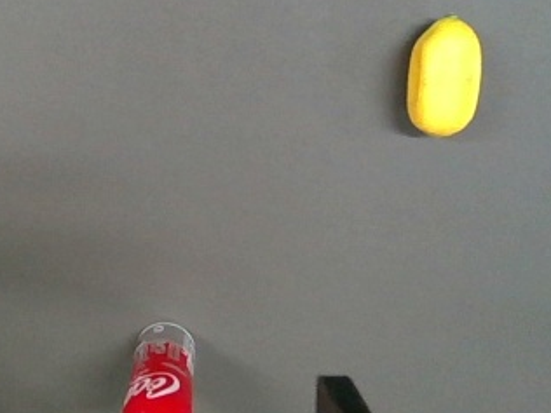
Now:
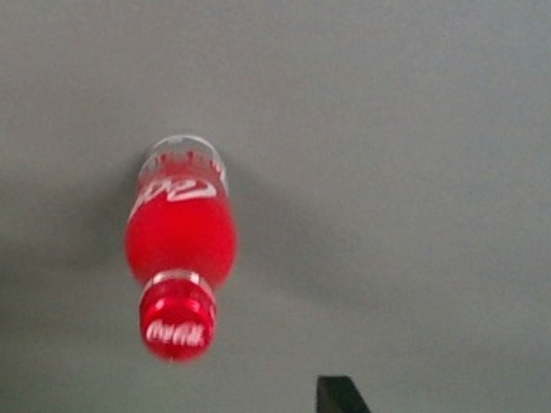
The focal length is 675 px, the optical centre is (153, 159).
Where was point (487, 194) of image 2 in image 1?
[379, 360]
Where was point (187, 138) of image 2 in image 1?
[167, 325]
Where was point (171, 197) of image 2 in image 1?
[149, 395]
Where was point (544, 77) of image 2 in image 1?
[412, 284]
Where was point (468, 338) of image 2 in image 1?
out of view
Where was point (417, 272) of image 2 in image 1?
hidden
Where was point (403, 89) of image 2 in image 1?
[315, 292]
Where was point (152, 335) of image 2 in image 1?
out of view
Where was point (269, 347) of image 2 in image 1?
out of view
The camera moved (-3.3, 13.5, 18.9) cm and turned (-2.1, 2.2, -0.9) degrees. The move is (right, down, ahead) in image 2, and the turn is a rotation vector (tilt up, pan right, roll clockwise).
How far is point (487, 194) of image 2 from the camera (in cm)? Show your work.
In image 1: (379, 360)
Lens distortion: small
With the camera's turn undone = (379, 360) rotated by (2.1, -2.2, 0.9) degrees = (345, 334)
Parallax in x = 345 - 487 = -142 px
Pixels from centre = 345 - 153 = 192 px
Depth = (focal length * move right - pixels from centre * move ahead) / parallax = (675 * (-3.3) - 192 * 18.9) / (-142) = (-2227.5 - 3628.8) / (-142) = -5856.3 / (-142) = 41.2 cm
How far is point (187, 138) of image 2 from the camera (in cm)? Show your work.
In image 1: (167, 325)
Lens distortion: small
With the camera's turn undone = (167, 325) rotated by (2.1, -2.2, 0.9) degrees = (139, 299)
Parallax in y = 299 - 138 = 161 px
Pixels from centre = 299 - 159 = 140 px
Depth = (focal length * move down - pixels from centre * move ahead) / parallax = (675 * 13.5 - 140 * 18.9) / 161 = (9112.5 - 2646) / 161 = 6466.5 / 161 = 40.2 cm
